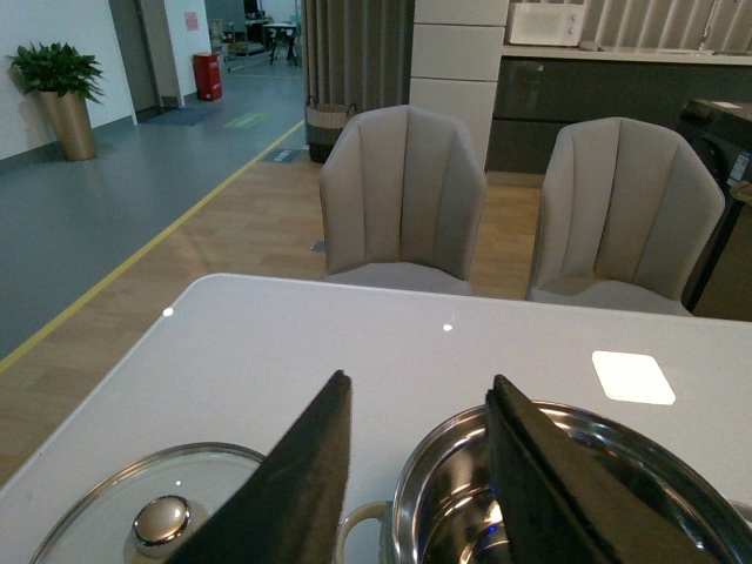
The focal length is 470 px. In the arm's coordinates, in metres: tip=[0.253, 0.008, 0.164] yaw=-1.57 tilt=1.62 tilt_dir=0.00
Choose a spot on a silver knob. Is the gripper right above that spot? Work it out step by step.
Silver knob: at (160, 519)
Spot straight below the gripper: below the image
Gap right in the image ~ -0.175 m
Gap up in the image ~ 0.168 m
Image right, in the arm's axes = (cos(yaw), sin(yaw)) = (cos(-1.57), sin(-1.57)) = (0.001, -1.000)
Image up, in the arm's axes = (-sin(yaw), cos(yaw)) = (1.000, 0.001)
Move = gap right * image right + gap up * image up = -0.175 * (0.001, -1.000) + 0.168 * (1.000, 0.001) = (0.168, 0.175) m
New position = tip + move = (0.253, 0.008) + (0.168, 0.175) = (0.421, 0.183) m
Length of the move = sqrt(0.168**2 + 0.175**2) = 0.243 m
Lined up (within 0.02 m)? 0.243 >= 0.02, so no
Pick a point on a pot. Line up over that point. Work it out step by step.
Pot: at (639, 468)
Spot straight below the gripper: below the image
Gap right in the image ~ 0.198 m
Gap up in the image ~ 0.171 m
Image right, in the arm's axes = (cos(yaw), sin(yaw)) = (cos(-1.57), sin(-1.57)) = (0.001, -1.000)
Image up, in the arm's axes = (-sin(yaw), cos(yaw)) = (1.000, 0.001)
Move = gap right * image right + gap up * image up = 0.198 * (0.001, -1.000) + 0.171 * (1.000, 0.001) = (0.171, -0.198) m
New position = tip + move = (0.253, 0.008) + (0.171, -0.198) = (0.424, -0.190) m
Length of the move = sqrt(0.171**2 + (-0.198)**2) = 0.262 m
Lined up before moving (within 0.02 m)? 0.262 >= 0.02, so no
